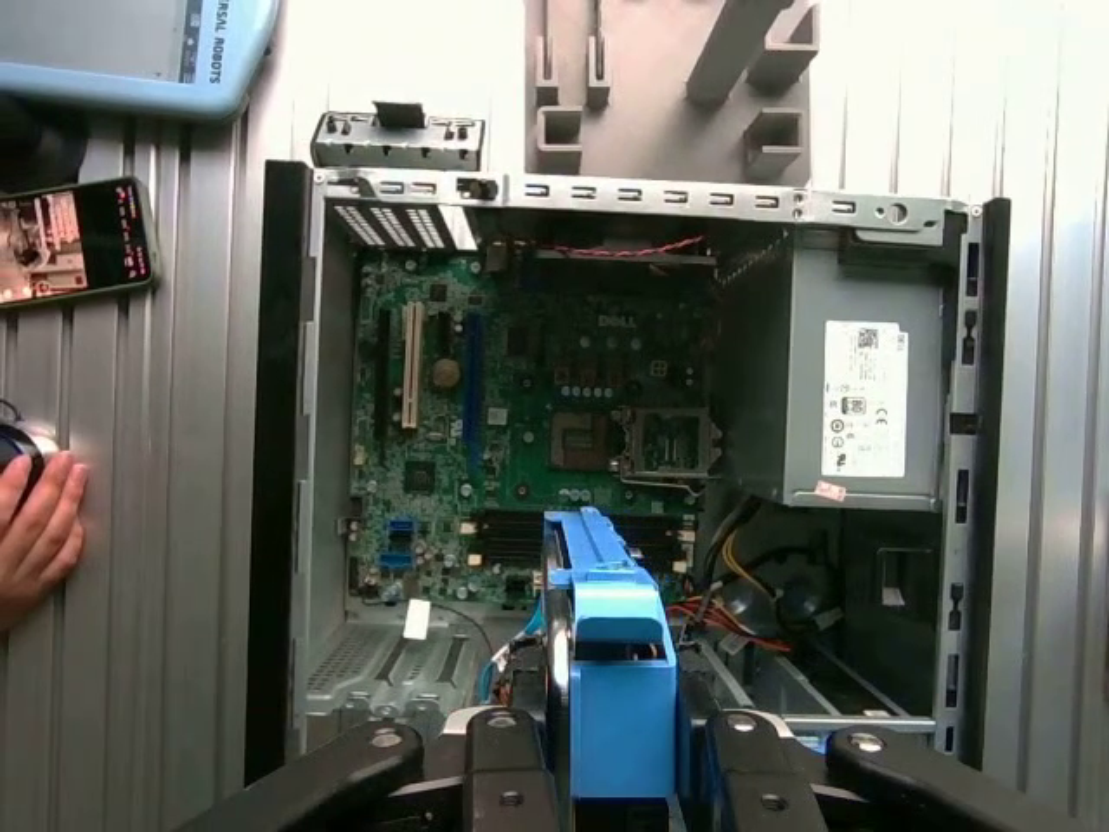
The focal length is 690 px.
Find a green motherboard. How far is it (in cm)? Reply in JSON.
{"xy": [529, 390], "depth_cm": 47.9}
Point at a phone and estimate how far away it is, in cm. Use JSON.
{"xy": [75, 241], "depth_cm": 47.8}
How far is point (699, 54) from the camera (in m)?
0.49
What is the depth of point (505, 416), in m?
0.48
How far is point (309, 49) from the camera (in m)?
0.49
